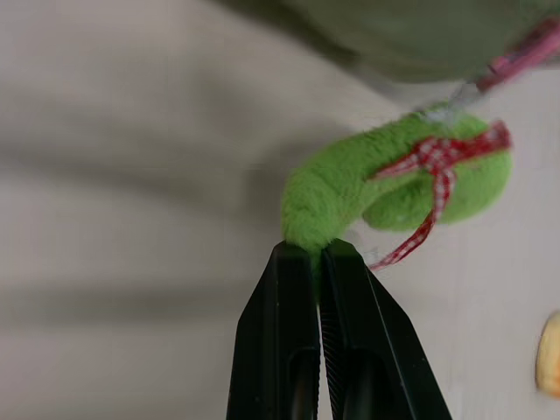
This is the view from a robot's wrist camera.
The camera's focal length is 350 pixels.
[request] how far away is the surface at (198, 74) from the surface at (228, 161)
A: 17 mm
B: 9 mm
C: 62 mm
D: 32 mm
[reply] D
[request] how far away is the surface at (337, 385) from the surface at (203, 63)
A: 190 mm
B: 110 mm
[reply] B
[request] how far away is the surface at (395, 339) from the surface at (360, 322)
[reply] 7 mm
[request] Could you check if the surface at (360, 322) is closer to the camera than 200 mm?
A: Yes
B: No
[reply] A
[request] Find out if the surface at (198, 74) is farther than 300 mm from the camera
A: No
B: Yes
[reply] A
